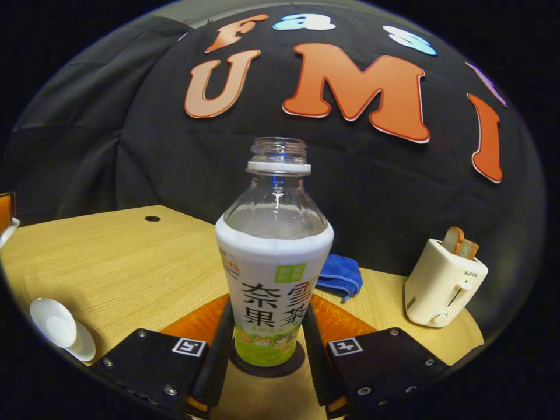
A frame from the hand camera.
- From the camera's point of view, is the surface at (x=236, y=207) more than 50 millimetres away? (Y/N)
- Y
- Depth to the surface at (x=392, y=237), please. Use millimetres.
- That's 382 millimetres.
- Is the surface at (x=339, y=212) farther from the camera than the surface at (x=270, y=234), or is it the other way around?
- The more distant is the surface at (x=339, y=212).
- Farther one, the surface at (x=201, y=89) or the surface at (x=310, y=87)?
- The surface at (x=201, y=89), I'd say.
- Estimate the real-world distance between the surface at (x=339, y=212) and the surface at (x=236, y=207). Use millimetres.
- Looks like 363 millimetres.
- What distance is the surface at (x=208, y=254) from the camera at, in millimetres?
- Roughly 356 millimetres.
